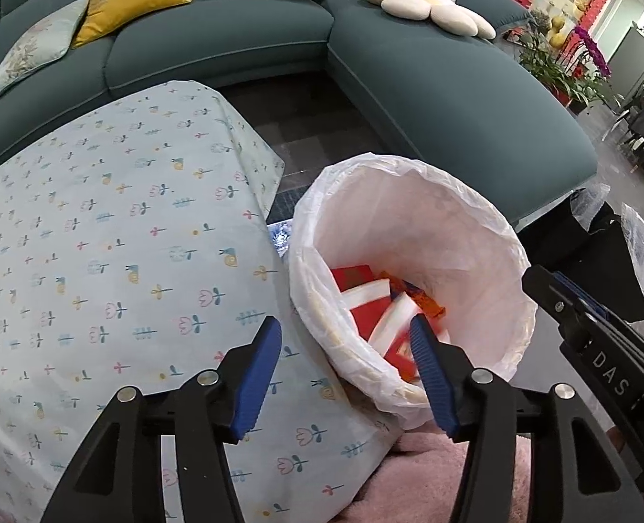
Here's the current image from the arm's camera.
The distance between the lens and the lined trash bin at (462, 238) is 34.0 cm.
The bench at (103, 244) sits 23.9 cm from the camera.
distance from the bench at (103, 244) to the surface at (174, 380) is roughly 15.6 cm
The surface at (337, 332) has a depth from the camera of 20.9 cm.
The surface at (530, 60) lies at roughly 104.0 cm from the camera.
